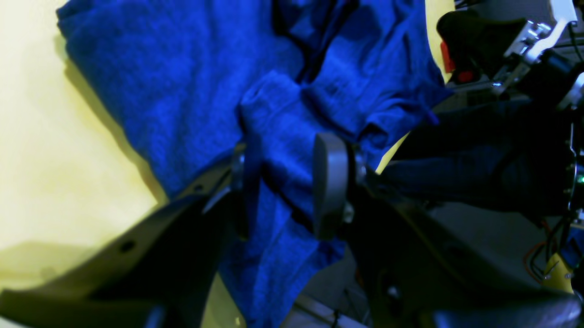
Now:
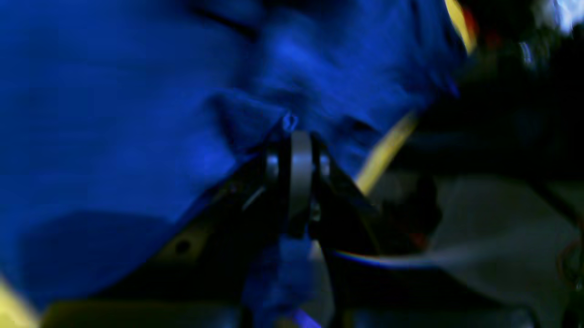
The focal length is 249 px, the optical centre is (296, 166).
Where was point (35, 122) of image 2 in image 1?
[210, 90]
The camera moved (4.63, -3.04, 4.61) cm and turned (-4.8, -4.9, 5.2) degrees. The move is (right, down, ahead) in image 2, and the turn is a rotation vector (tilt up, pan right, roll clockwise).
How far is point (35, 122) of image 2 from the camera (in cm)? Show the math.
Match in image 1: (210, 90)
Lens distortion: too large to triangulate
Estimated depth ≈ 7.7 cm
